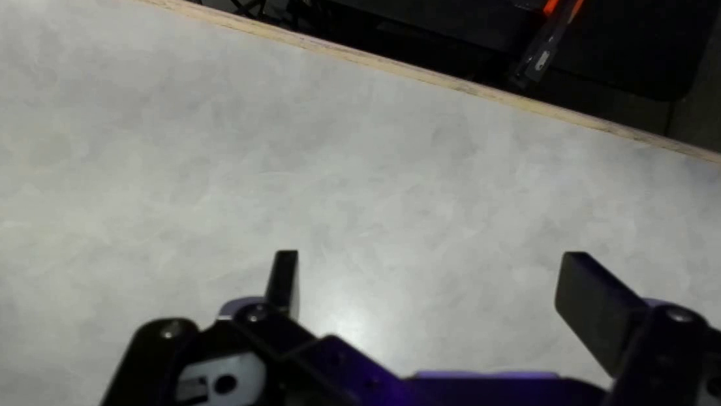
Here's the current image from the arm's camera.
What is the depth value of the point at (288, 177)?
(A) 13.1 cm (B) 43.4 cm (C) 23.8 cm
B
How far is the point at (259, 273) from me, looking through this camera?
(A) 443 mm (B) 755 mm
A
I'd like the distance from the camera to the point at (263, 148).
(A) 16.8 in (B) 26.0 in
A
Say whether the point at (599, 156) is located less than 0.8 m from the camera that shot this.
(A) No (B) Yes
B
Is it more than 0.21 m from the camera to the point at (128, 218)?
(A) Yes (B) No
A
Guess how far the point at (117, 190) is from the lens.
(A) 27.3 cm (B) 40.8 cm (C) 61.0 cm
B
